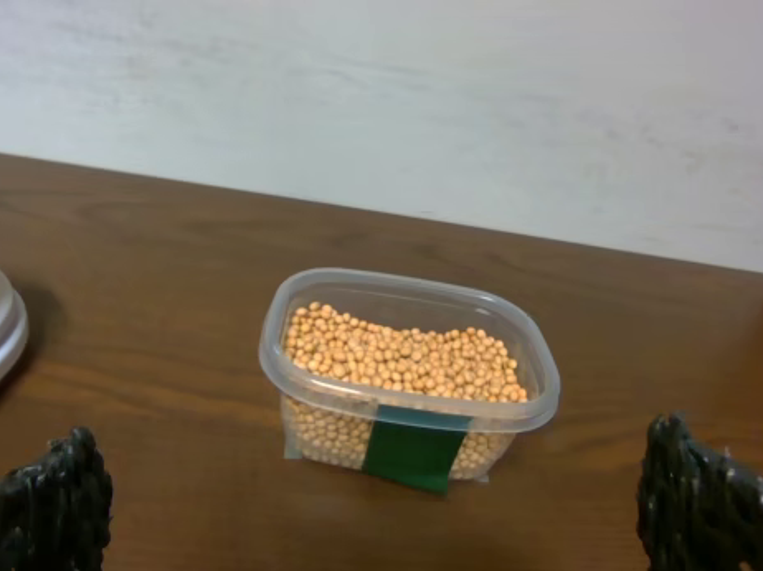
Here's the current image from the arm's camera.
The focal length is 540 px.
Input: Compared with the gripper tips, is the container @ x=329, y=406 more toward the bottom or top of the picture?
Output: The container @ x=329, y=406 is nearer the top of the picture than the gripper tips.
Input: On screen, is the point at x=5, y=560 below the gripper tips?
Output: Yes.
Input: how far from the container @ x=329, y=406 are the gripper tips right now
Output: 0.159 m in a straight line.
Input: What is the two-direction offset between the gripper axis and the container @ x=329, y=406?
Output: Move 0.017 m left and 0.082 m down.
